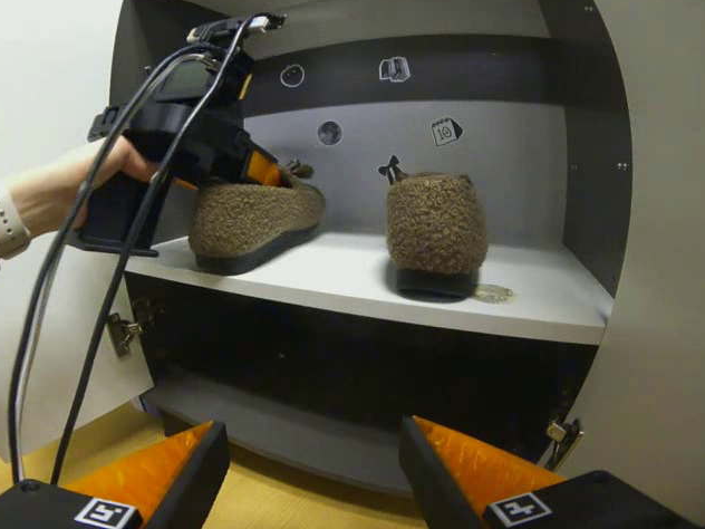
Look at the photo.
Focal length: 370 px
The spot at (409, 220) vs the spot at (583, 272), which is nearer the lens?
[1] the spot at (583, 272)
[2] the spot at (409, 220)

2

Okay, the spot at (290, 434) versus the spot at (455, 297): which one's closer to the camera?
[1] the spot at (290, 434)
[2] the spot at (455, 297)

2

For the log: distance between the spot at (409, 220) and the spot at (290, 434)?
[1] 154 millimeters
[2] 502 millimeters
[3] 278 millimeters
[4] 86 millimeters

3

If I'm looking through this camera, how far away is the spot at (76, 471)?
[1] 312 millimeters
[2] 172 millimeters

1

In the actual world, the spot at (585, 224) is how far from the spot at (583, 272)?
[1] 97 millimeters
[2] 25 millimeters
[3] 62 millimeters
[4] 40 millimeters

3

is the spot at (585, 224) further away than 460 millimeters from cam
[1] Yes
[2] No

2

